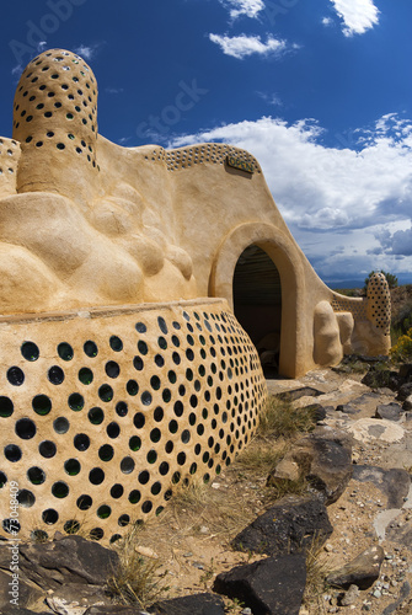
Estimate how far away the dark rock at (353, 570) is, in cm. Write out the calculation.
Endpoints: (328, 584), (382, 549)
Real size ≈ 41.5 cm
Size in the image = √((382 − 328)² + (584 − 549)²) = 64 px
Focal length ≈ 420 px
Depth = focal length × real size ÷ size in the image = 420 × 41.5 ÷ 64 = 272.3 cm
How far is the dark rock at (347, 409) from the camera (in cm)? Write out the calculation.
Endpoints: (336, 406), (359, 411)
Real size ≈ 36.9 cm
Size in the image = √((359 − 336)² + (411 − 406)²) = 24 px
Depth = focal length × real size ÷ size in the image = 420 × 36.9 ÷ 24 = 645.8 cm
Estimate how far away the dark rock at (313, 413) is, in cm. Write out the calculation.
Endpoints: (311, 404), (322, 420)
Real size ≈ 27.6 cm
Size in the image = √((322 − 311)² + (420 − 404)²) = 19 px
Depth = focal length × real size ÷ size in the image = 420 × 27.6 ÷ 19 = 610.1 cm
